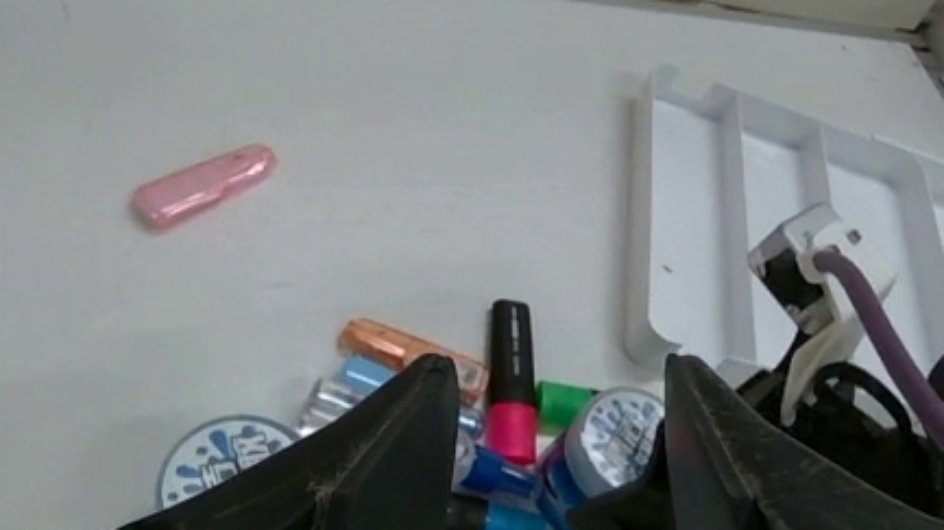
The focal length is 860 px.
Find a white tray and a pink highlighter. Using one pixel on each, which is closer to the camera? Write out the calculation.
White tray: at (729, 164), depth ~ 68.1 cm
Pink highlighter: at (186, 193), depth ~ 47.9 cm
Depths: 47.9 < 68.1
Closer to the camera: pink highlighter
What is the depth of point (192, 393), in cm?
43.2
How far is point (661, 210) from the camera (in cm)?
63.7
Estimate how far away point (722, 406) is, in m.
0.113
